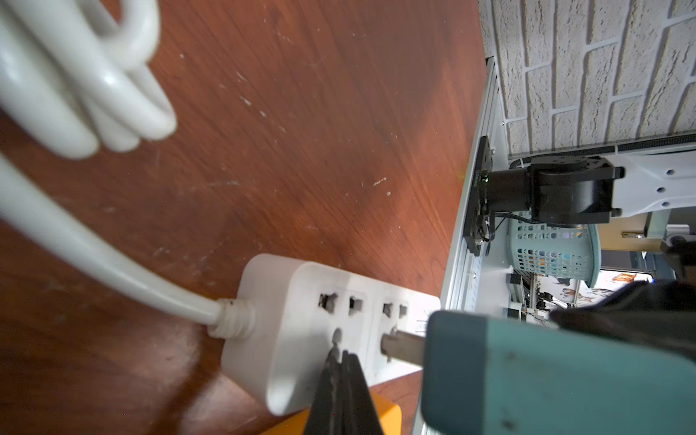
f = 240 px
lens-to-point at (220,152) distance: 3.6 inches
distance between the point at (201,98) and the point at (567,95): 27.8 inches
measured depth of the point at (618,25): 15.9 inches
